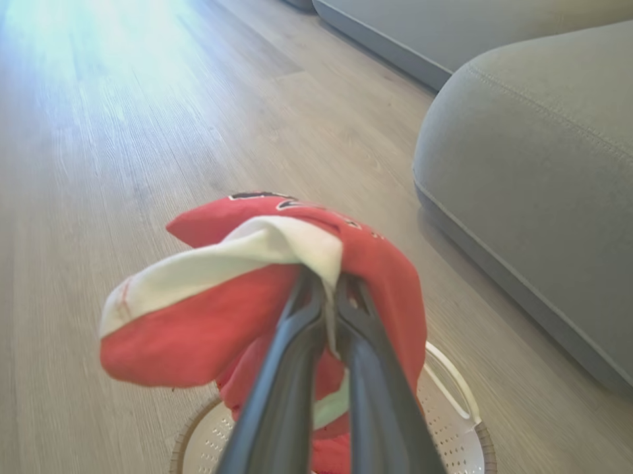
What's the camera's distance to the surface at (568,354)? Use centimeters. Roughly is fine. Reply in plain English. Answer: In this image, the depth of the surface at (568,354) is roughly 52 cm.
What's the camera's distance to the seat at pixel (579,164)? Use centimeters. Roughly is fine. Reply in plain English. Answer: In this image, the depth of the seat at pixel (579,164) is roughly 35 cm.
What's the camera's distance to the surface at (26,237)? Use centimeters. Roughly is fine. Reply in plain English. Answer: In this image, the depth of the surface at (26,237) is roughly 70 cm.
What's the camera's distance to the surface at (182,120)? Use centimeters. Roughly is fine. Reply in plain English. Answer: In this image, the depth of the surface at (182,120) is roughly 97 cm.
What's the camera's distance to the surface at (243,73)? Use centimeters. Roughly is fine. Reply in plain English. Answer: In this image, the depth of the surface at (243,73) is roughly 116 cm.
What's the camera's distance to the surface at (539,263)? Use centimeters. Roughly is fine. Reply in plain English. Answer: In this image, the depth of the surface at (539,263) is roughly 44 cm.
